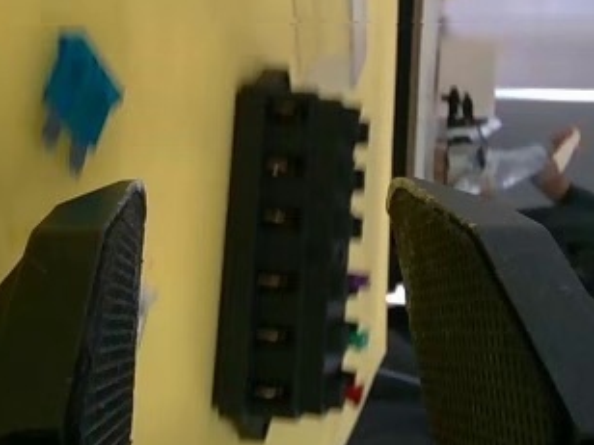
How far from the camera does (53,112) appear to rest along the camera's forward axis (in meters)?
0.122

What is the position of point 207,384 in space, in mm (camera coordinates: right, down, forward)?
(-25, 44, 212)

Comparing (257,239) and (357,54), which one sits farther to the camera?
(357,54)

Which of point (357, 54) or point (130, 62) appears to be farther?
point (357, 54)

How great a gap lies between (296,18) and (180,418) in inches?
6.60

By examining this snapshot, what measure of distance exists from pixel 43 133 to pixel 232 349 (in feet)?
0.360

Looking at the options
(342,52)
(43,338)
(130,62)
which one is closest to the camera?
(43,338)

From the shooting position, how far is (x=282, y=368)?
0.716ft

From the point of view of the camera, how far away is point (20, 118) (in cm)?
11.4

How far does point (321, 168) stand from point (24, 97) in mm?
120

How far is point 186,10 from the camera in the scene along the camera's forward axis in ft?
0.595

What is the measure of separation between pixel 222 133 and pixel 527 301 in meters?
0.152

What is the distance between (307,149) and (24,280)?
158mm

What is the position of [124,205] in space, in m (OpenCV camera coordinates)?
(-0.020, -0.002, 0.086)

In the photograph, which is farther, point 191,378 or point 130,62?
point 191,378

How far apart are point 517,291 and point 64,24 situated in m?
0.091

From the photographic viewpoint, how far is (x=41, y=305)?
6.7 centimetres

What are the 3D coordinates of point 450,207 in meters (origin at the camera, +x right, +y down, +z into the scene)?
(0.016, -0.002, 0.086)

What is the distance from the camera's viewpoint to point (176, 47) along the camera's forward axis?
6.97 inches

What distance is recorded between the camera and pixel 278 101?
22.4cm

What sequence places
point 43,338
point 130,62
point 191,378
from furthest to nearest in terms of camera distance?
point 191,378, point 130,62, point 43,338

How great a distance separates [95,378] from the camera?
0.065 metres

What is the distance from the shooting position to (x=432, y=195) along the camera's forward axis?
92 mm
